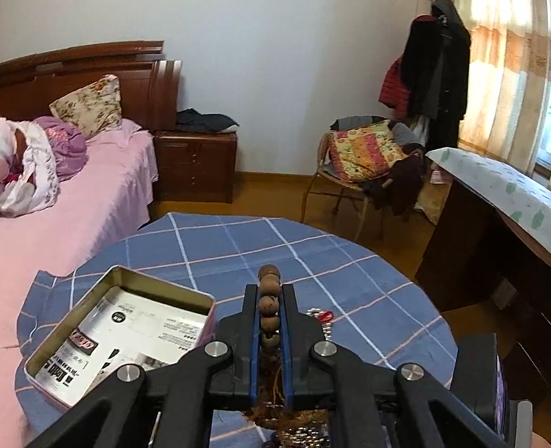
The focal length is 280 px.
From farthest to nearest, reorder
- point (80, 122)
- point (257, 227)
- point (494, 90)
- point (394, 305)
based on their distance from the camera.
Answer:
point (494, 90), point (80, 122), point (257, 227), point (394, 305)

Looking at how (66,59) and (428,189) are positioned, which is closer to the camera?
(66,59)

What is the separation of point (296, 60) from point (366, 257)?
190.9 cm

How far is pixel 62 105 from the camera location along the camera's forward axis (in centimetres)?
127.6

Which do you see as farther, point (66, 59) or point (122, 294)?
point (66, 59)

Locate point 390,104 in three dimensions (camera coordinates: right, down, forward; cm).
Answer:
(87.3, -89.7, 189.5)

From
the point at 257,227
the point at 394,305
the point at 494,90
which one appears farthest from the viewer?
the point at 494,90

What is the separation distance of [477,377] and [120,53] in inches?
82.98

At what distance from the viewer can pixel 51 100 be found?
51.77 inches

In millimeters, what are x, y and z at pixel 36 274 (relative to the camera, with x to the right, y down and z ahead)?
(-564, 122, 489)

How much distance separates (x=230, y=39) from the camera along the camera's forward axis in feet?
5.600

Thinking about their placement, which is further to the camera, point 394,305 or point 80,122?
point 80,122

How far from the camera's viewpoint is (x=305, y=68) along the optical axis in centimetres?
195.6

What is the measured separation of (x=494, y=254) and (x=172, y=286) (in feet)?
4.837

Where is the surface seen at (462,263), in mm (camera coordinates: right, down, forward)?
(892, 188, 1140)

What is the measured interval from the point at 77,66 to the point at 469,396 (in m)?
2.209

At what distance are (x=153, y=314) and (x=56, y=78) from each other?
1976 mm

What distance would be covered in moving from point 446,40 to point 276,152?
1614 mm

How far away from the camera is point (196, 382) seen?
0.208 feet

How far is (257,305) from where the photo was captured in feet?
0.339

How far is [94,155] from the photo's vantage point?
118.9 cm

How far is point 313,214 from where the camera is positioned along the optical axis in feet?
6.372

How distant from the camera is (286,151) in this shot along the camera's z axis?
7.496 feet
